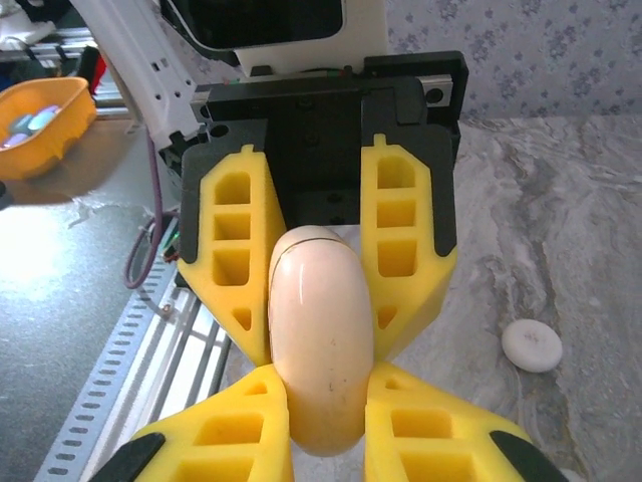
| the surface at x=604, y=188 z-depth | 50.2 cm |
| lens-to-surface at x=460, y=28 distance | 59.6 cm |
| the surface at x=159, y=437 z distance from camera | 6.3 cm |
